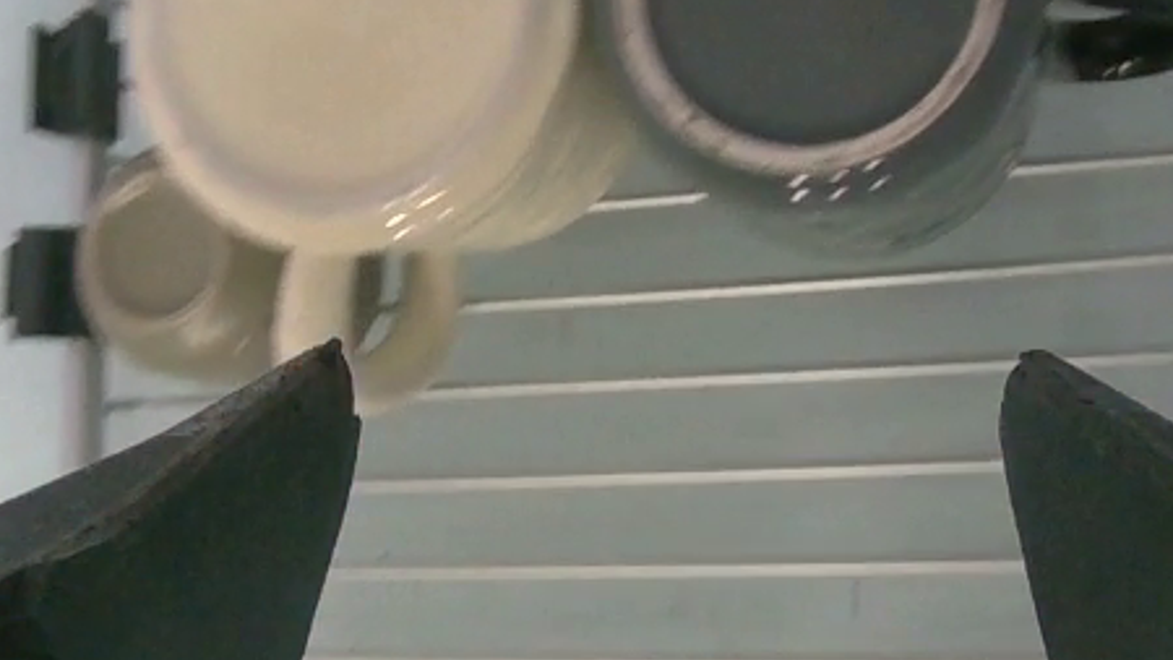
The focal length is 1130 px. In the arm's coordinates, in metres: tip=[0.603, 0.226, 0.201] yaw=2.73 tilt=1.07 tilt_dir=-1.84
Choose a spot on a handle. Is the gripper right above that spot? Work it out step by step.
Handle: pixel (329, 285)
Going straight down, the gripper lands at: (833, 402)
Gap right in the picture ≈ -0.092 m
Gap up in the picture ≈ 0.022 m
Picture right, in the arm's axes = (cos(yaw), sin(yaw)) = (cos(2.73), sin(2.73)) = (-0.916, 0.400)
Picture up, in the arm's axes = (-sin(yaw), cos(yaw)) = (-0.400, -0.916)
Move = gap right × picture right + gap up × picture up = -0.092 × (-0.916, 0.400) + 0.022 × (-0.400, -0.916) = (0.075, -0.057) m
Target = tip + move = (0.603, 0.226) + (0.075, -0.057) = (0.678, 0.169) m
Distance to move = √(0.075² + (-0.057)²) = 0.094 m
Lined up (within 0.02 m)? 0.094 ≥ 0.02, so no
